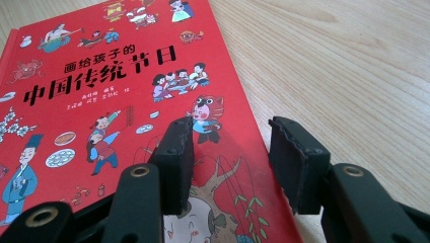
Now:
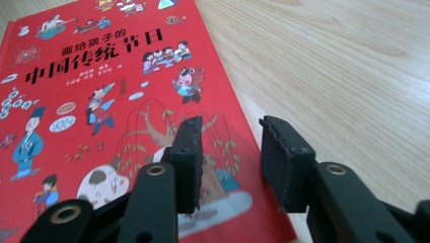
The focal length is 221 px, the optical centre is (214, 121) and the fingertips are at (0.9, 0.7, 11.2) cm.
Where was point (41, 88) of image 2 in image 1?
[39, 111]
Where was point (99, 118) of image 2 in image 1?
[102, 155]
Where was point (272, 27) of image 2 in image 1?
[302, 48]
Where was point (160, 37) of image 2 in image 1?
[174, 57]
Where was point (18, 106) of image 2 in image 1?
[14, 132]
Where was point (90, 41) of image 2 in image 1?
[96, 56]
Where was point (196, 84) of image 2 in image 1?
[214, 119]
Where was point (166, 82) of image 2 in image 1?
[180, 114]
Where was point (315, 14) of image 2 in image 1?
[354, 34]
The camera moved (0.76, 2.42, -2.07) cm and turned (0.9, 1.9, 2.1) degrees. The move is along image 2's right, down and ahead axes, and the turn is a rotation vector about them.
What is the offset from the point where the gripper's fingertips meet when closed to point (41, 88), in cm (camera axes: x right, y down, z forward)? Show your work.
Same point in image 1: (39, 111)
Lens distortion: small
Without the rotation = (39, 111) rotated by (-0.9, -1.9, -2.1) degrees = (27, 121)
Shift in y = 121 − 88 = 33 px
Pixels from centre = 121 − 121 = 0 px
Depth = (focal length × move down − pixels from centre × move ahead) / shift = (221 × 2.42 − 0 × (-2.07)) / 33 = (534.82 − 0) / 33 = 534.82 / 33 = 16.2 cm
Right of the camera = (x − centre x) × depth / focal length = (41 − 214) × 16.2 / 221 = -12.7 cm
Down from the camera = (y − centre y) × depth / focal length = (88 − 121) × 16.2 / 221 = -2.4 cm
Offset = (right, down, depth) − fingertips = (-12.7, -2.4, 16.2) − (0.9, 0.7, 11.2) = (-13.6, -3.1, 5.0) cm
Between the fingers? no
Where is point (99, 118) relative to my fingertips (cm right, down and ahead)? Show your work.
Same point in image 1: (102, 155)
Lens distortion: small
Without the rotation = (102, 155) rotated by (-0.9, -1.9, -2.1) degrees = (94, 163)
Shift in y = 163 − 118 = 45 px
Pixels from centre = 163 − 121 = 42 px
Depth = (focal length × move down − pixels from centre × move ahead) / shift = (221 × 2.42 − 42 × (-2.07)) / 45 = (534.82 − (-86.94)) / 45 = 621.76 / 45 = 13.8 cm
Right of the camera = (x − centre x) × depth / focal length = (99 − 214) × 13.8 / 221 = -7.2 cm
Down from the camera = (y − centre y) × depth / focal length = (118 − 121) × 13.8 / 221 = -0.2 cm
Offset = (right, down, depth) − fingertips = (-7.2, -0.2, 13.8) − (0.9, 0.7, 11.2) = (-8.1, -0.9, 2.6) cm
Between the fingers? no
